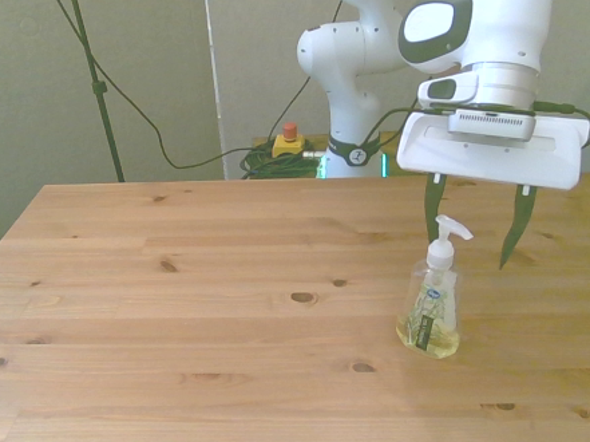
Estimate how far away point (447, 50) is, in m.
0.618
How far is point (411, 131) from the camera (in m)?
0.627
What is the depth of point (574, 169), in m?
0.569
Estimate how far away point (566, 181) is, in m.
0.572
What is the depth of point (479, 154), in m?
0.603
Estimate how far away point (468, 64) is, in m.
0.602
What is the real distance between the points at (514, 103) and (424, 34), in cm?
13.9
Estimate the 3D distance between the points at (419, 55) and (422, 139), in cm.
10.7
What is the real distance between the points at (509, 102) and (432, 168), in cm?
10.8
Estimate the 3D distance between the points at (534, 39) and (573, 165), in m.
0.143
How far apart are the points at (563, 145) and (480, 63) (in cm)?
12.7
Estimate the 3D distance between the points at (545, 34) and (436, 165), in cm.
18.1
